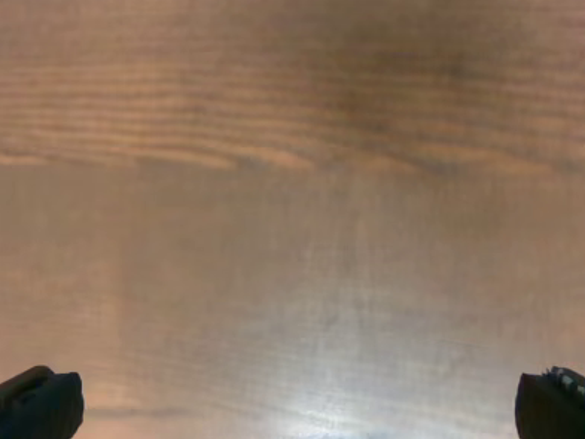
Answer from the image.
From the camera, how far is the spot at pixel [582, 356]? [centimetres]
I'd say 30.7 cm.
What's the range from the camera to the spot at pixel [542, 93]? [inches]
12.8 in or so.
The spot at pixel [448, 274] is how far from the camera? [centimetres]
Maybe 32.8 cm.
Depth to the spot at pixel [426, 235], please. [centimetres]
Approximately 33.2 cm.
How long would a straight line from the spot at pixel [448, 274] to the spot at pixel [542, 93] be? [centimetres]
I'd say 13.9 cm.
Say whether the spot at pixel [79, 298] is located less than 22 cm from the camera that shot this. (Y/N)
N
